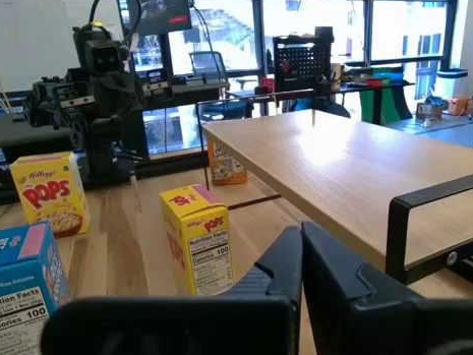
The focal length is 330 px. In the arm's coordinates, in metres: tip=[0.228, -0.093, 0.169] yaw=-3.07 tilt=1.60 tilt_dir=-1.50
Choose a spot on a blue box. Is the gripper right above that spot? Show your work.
Blue box: pixel (15, 284)
Spot straight below the gripper: (303, 332)
Error right in the image ≈ -0.186 m
Error up in the image ≈ 0.086 m
Image right, in the arm's axes = (cos(yaw), sin(yaw)) = (cos(-3.07), sin(-3.07)) = (-0.997, -0.072)
Image up, in the arm's axes = (-sin(yaw), cos(yaw)) = (0.072, -0.997)
Move = error right × image right + error up × image up = -0.186 × (-0.997, -0.072) + 0.086 × (0.072, -0.997) = (0.192, -0.072) m
Goal = tip + move = (0.228, -0.093) + (0.192, -0.072) = (0.420, -0.165) m
Distance to move = √(0.192² + (-0.072)²) = 0.205 m
Lined up (within 0.02 m)? 0.205 ≥ 0.02, so no
